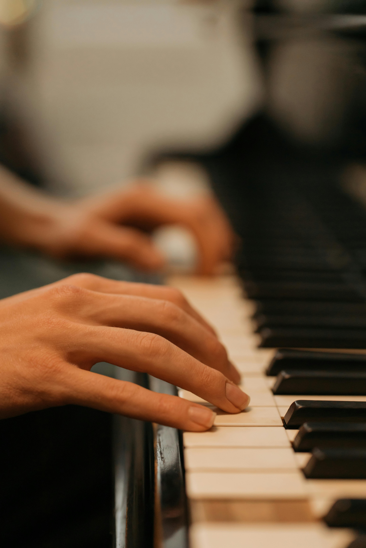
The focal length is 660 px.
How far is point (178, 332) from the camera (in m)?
0.33
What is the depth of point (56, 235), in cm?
51.8
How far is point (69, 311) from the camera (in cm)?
32.7
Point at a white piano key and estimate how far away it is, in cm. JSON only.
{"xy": [245, 485], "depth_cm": 28.7}
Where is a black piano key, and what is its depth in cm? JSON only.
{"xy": [302, 291], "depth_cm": 45.0}
